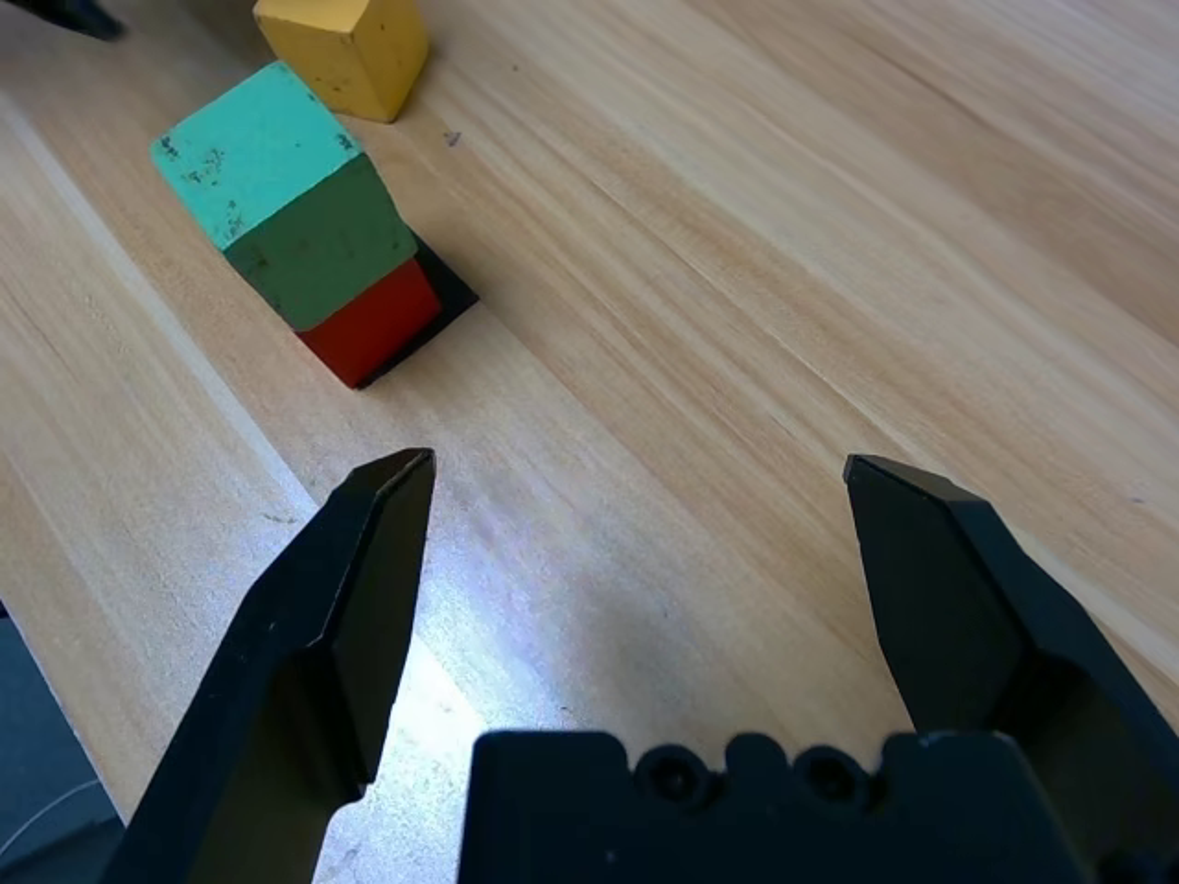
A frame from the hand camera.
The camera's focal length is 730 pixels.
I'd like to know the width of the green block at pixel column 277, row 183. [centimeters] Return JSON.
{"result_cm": 3.8}
